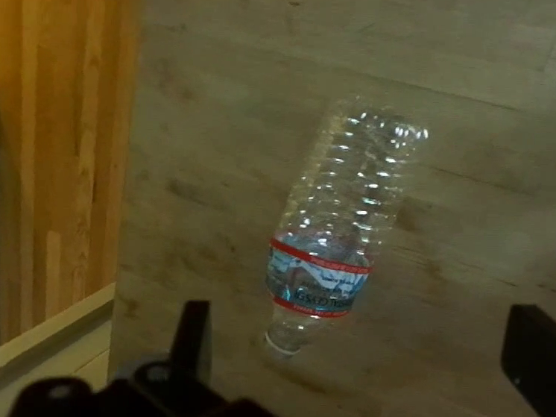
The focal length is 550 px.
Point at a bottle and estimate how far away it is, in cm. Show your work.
Position in the image: (346, 195)
Edge pixels: (274, 352), (387, 110)
Size in the image = sqrt((387 - 274)**2 + (352 - 110)**2) = 267 px
Physical size ~ 18.4 cm
Depth = focal length * physical size / size in the image = 550 * 18.4 / 267 = 37.9 cm
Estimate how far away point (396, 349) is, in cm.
41.2
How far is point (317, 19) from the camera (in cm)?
36.0
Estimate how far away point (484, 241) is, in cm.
36.0
